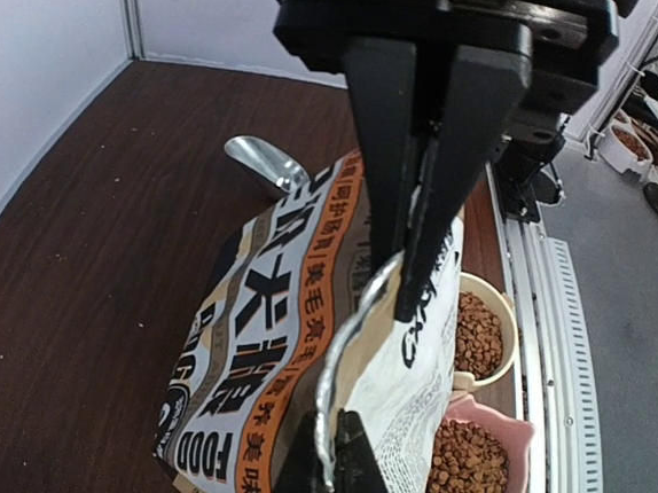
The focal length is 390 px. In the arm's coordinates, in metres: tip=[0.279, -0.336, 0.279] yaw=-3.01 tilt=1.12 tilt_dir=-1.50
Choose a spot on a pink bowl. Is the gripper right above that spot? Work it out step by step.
Pink bowl: pixel (514, 432)
Where the gripper would land: (295, 477)
Error right in the picture: about 0.194 m
Error up in the picture: about 0.025 m
Picture right, in the arm's axes = (cos(yaw), sin(yaw)) = (cos(-3.01), sin(-3.01)) = (-0.991, -0.131)
Picture up, in the arm's axes = (-sin(yaw), cos(yaw)) = (0.131, -0.991)
Move = error right * picture right + error up * picture up = 0.194 * (-0.991, -0.131) + 0.025 * (0.131, -0.991) = (-0.189, -0.050) m
New position = tip + move = (0.279, -0.336) + (-0.189, -0.050) = (0.090, -0.386) m
Distance to move = sqrt((-0.189)^2 + (-0.050)^2) = 0.196 m
Lined up (within 0.02 m)? 0.196 >= 0.02, so no
